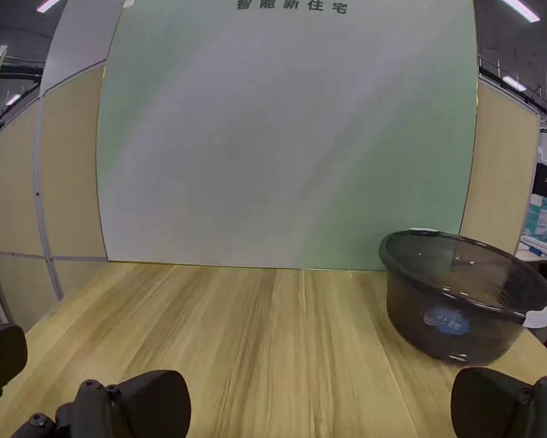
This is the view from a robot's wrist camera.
### Let me know the depth of the surface at (173,193). In cm, please. Answer in JSON.
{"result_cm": 64.1}

### depth of the surface at (436,232)
In cm, please. Answer in JSON.
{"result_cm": 51.4}

### what is distance of the surface at (212,234) to the camera
In cm, please. Answer in JSON.
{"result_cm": 65.7}

### Can you tell if the surface at (123,243) is more than 29 centimeters away from the camera? Answer in JSON.
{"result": true}

